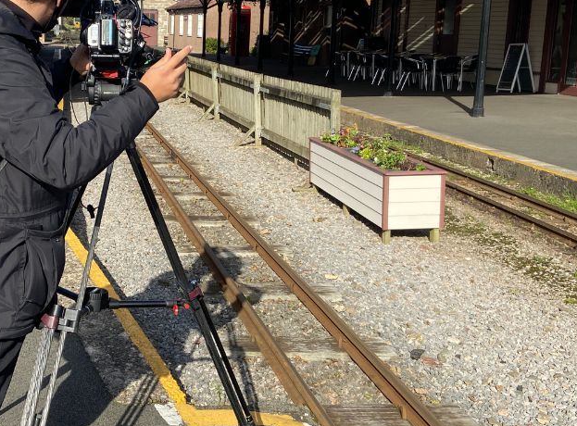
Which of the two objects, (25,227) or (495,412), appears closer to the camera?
(25,227)

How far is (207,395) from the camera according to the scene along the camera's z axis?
4.11 m

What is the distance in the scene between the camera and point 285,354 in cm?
471

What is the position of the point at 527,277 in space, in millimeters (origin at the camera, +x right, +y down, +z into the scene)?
(1836, 491, 6809)

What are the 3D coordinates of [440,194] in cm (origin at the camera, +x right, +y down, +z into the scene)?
(133, -18, 764)

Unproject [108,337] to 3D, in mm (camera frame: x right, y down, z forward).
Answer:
(-1026, 713, 4680)

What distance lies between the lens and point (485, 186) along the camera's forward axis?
983 centimetres

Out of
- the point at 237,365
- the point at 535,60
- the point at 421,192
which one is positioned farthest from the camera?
the point at 535,60

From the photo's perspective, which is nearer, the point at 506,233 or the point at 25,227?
the point at 25,227

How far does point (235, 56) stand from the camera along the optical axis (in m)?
28.2

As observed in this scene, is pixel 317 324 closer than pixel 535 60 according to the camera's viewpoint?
Yes

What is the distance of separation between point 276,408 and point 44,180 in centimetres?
237

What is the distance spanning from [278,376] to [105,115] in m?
2.64

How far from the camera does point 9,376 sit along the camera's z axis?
2.31m

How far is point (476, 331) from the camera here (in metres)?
5.46

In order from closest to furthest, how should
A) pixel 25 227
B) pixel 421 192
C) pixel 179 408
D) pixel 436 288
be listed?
1. pixel 25 227
2. pixel 179 408
3. pixel 436 288
4. pixel 421 192

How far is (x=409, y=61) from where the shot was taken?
69.2 feet

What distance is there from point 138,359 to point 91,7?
7.84 feet

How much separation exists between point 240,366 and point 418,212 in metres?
3.47

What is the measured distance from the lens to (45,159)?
1.99 m

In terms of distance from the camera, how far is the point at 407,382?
458 cm

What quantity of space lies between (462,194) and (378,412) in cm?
577

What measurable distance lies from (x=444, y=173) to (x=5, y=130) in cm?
618
